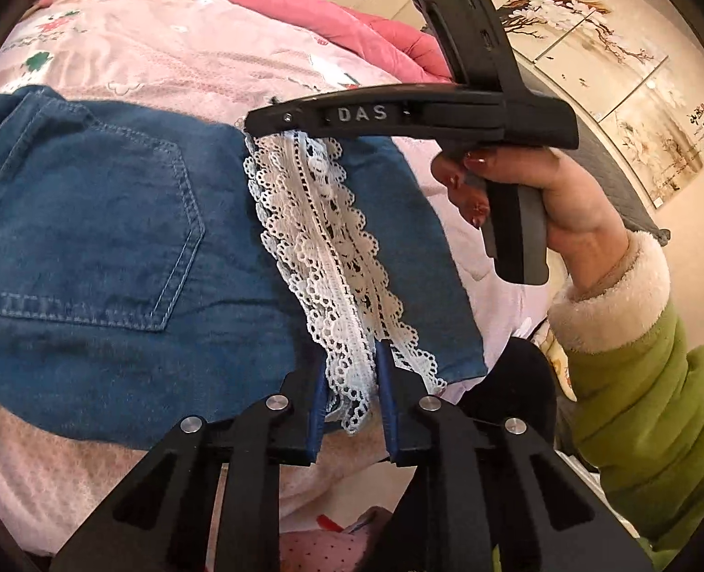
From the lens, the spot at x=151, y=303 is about 9.2 cm away.
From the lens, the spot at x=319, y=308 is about 12.7 cm away.
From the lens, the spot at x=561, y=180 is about 10.5 cm away.
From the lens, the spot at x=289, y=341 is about 12.8 cm away.
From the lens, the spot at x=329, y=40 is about 52.5 cm away.
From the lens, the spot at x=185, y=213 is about 11.4 cm away.
